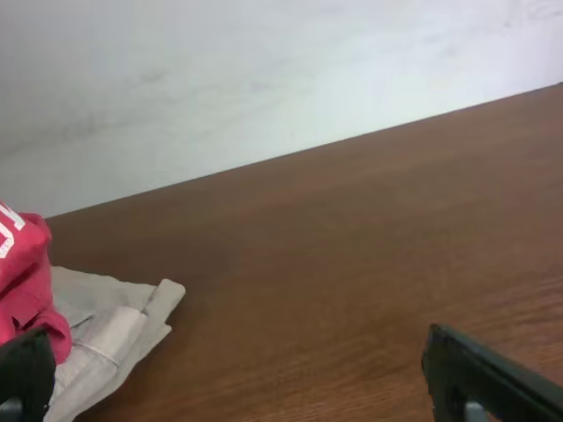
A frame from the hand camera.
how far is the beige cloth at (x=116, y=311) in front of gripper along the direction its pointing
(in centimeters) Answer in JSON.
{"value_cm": 14.7}
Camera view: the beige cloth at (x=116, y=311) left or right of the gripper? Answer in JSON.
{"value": "left"}
